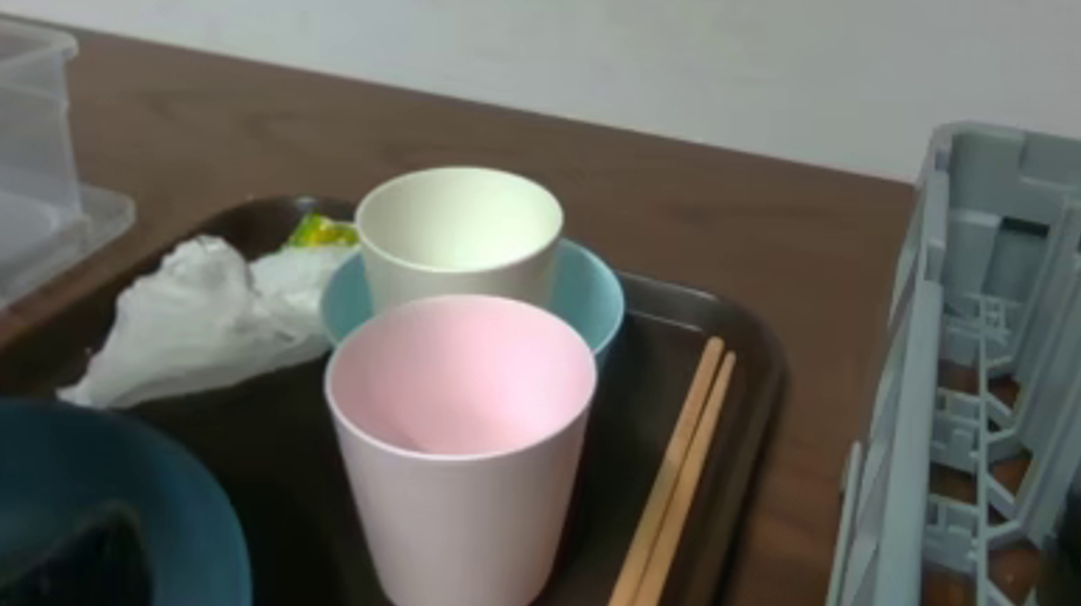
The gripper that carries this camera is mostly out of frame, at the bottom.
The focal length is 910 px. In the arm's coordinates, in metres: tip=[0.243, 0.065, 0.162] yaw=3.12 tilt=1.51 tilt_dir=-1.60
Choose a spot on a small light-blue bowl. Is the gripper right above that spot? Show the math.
Small light-blue bowl: pixel (585, 284)
Where the gripper would land: below the picture
Offset right in the picture: about 0.004 m
Offset up in the picture: about 0.260 m
Picture right, in the arm's axes = (cos(yaw), sin(yaw)) = (cos(3.12), sin(3.12)) = (-1.000, 0.022)
Picture up, in the arm's axes = (-sin(yaw), cos(yaw)) = (-0.022, -1.000)
Move = offset right * picture right + offset up * picture up = 0.004 * (-1.000, 0.022) + 0.260 * (-0.022, -1.000) = (-0.010, -0.260) m
New position = tip + move = (0.243, 0.065) + (-0.010, -0.260) = (0.233, -0.195) m
Distance to move = sqrt((-0.010)^2 + (-0.260)^2) = 0.260 m
Lined up (within 0.02 m)? 0.260 >= 0.02, so no
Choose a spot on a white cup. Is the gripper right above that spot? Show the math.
White cup: pixel (461, 223)
Where the gripper would land: below the picture
Offset right in the picture: about -0.045 m
Offset up in the picture: about 0.252 m
Picture right, in the arm's axes = (cos(yaw), sin(yaw)) = (cos(3.12), sin(3.12)) = (-1.000, 0.022)
Picture up, in the arm's axes = (-sin(yaw), cos(yaw)) = (-0.022, -1.000)
Move = offset right * picture right + offset up * picture up = -0.045 * (-1.000, 0.022) + 0.252 * (-0.022, -1.000) = (0.039, -0.253) m
New position = tip + move = (0.243, 0.065) + (0.039, -0.253) = (0.282, -0.188) m
Distance to move = sqrt(0.039^2 + (-0.253)^2) = 0.256 m
Lined up (within 0.02 m)? 0.256 >= 0.02, so no
